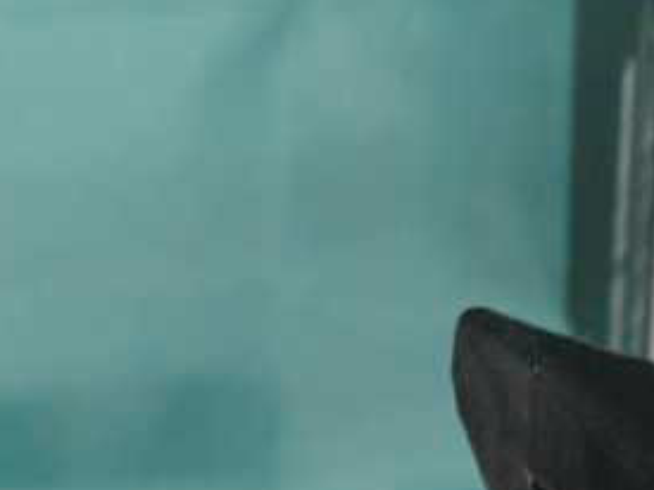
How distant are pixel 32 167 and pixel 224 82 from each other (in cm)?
6.2

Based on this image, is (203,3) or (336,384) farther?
(336,384)

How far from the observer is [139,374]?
0.48 m

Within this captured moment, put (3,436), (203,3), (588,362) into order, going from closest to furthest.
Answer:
(588,362) → (203,3) → (3,436)

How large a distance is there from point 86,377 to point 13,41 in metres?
0.12

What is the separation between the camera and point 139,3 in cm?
41.7

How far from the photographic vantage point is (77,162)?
439mm

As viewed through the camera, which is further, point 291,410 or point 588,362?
point 291,410

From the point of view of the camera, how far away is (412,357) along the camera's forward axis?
48.7cm

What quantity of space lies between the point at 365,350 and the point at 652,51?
163 millimetres

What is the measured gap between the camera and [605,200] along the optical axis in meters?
0.41

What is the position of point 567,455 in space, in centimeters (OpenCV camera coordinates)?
(2.0, 1.8, 12.8)

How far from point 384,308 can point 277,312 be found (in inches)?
1.32

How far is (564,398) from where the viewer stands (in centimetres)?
12.9

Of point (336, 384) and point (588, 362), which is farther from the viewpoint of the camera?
point (336, 384)

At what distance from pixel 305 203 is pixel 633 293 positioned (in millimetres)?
108

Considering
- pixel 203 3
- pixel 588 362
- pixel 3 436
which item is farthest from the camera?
pixel 3 436

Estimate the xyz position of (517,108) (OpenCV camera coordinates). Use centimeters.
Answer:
(5.5, -3.9, 44.6)

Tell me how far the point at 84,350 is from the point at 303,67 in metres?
0.12

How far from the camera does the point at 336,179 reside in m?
0.45

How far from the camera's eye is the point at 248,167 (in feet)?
1.46

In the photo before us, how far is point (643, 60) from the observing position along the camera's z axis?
14.24 inches

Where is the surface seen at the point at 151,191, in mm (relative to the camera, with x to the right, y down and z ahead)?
(-52, -16, 447)
